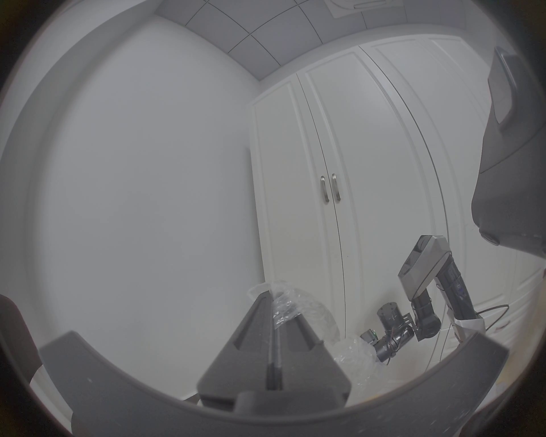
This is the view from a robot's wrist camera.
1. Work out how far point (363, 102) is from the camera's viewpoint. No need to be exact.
About 46 centimeters.
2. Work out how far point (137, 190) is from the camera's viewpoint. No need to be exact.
About 48 centimeters.
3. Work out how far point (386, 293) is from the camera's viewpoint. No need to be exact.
About 41 centimeters.
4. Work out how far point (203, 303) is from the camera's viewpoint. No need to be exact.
About 63 centimeters.
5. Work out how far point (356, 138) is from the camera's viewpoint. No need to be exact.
About 50 centimeters.
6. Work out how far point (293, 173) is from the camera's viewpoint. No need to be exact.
About 66 centimeters.
